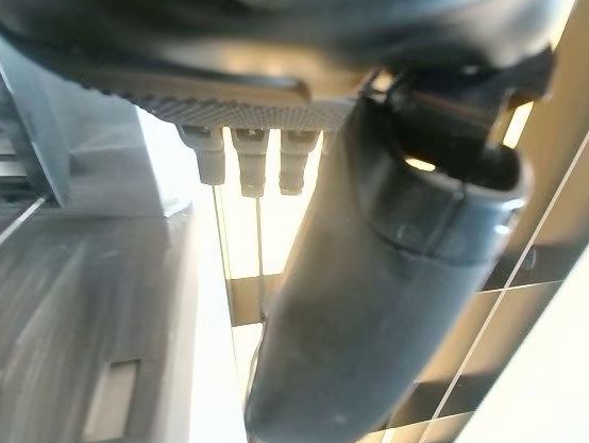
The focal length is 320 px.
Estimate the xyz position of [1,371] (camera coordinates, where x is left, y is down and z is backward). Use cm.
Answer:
(15.0, 7.7, -16.5)

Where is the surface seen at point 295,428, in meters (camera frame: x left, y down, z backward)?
(0.000, 0.060, -0.094)

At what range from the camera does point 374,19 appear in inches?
1.73

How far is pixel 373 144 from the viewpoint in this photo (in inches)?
2.13

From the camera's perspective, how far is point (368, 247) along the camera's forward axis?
0.066 metres

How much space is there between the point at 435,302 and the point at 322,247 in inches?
1.01

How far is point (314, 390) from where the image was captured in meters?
0.084

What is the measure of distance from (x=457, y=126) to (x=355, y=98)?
17 millimetres

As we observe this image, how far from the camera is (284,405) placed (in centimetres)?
9.1

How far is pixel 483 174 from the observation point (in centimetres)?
5.3

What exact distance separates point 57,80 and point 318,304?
0.982 ft

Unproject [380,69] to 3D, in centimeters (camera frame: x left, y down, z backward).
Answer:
(-1.3, -2.3, -4.9)

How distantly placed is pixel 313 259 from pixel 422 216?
3.0 centimetres

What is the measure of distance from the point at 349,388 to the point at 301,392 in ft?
0.043

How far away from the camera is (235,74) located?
0.054 m

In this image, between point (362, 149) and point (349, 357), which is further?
point (349, 357)

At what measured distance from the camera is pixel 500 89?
48 millimetres

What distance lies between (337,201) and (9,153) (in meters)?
0.315

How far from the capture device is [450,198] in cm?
5.2

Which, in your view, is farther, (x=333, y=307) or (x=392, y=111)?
(x=333, y=307)
